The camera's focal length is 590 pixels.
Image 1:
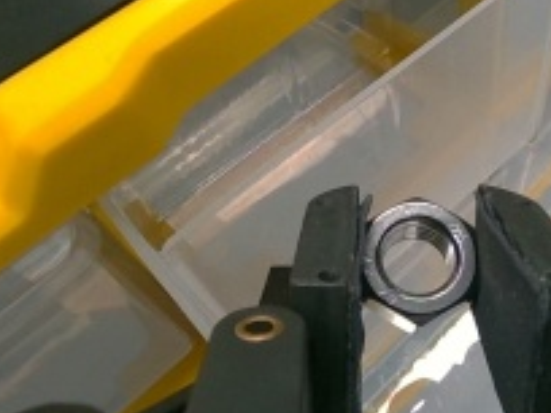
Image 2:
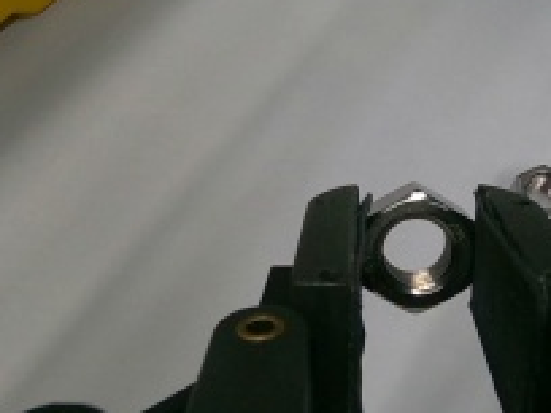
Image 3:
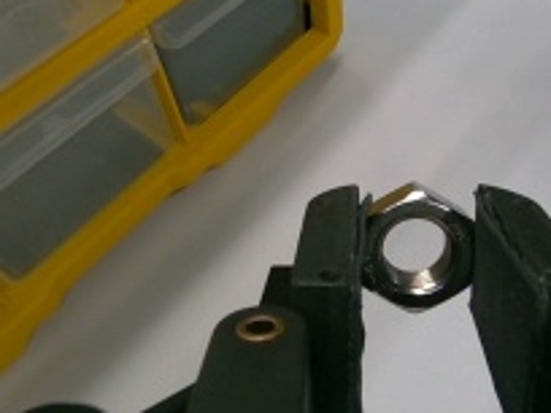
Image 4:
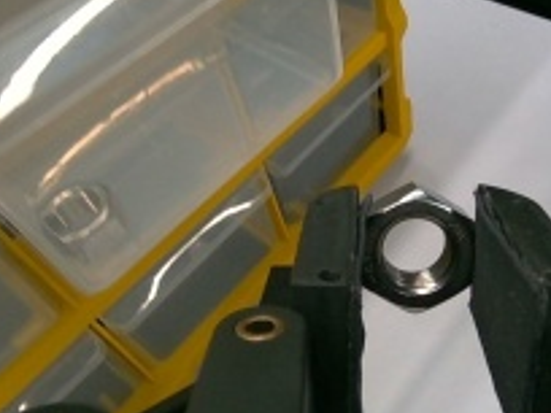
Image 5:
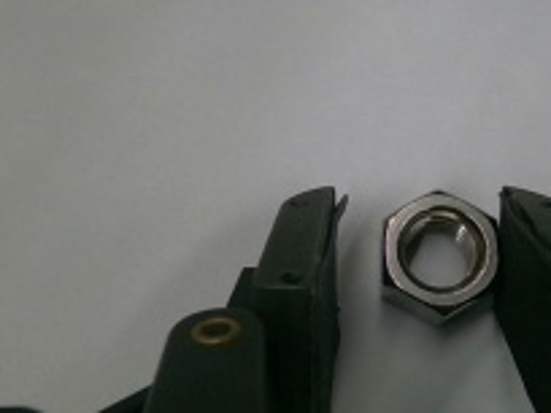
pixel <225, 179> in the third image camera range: 35.0 centimeters
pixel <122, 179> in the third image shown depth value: 31.8 centimeters
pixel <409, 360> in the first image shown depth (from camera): 35.9 centimeters
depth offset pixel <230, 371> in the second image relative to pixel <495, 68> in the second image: -16.9 centimeters
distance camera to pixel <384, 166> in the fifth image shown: 11.5 centimeters
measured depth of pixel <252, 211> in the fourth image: 34.0 centimeters
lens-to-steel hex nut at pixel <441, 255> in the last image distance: 9.8 centimeters
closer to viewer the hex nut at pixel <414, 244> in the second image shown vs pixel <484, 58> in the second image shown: the hex nut at pixel <414, 244> in the second image shown
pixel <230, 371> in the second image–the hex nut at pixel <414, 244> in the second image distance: 14.6 centimeters
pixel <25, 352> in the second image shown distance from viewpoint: 19.6 centimeters
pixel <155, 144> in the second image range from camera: 22.9 centimeters
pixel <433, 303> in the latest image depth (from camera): 8.9 centimeters
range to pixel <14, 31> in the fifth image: 13.8 centimeters
